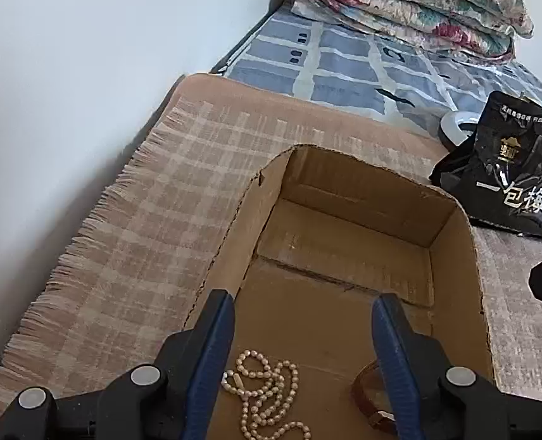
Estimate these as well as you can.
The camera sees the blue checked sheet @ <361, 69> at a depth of 738 mm.
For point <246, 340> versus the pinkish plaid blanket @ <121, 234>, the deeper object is the pinkish plaid blanket @ <121, 234>.
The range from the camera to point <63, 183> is 286 mm.
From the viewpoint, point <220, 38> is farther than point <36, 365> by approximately 421 mm.
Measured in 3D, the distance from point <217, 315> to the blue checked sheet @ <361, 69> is 739 mm.
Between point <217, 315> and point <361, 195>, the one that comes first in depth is point <217, 315>.
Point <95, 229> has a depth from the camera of 296 mm.
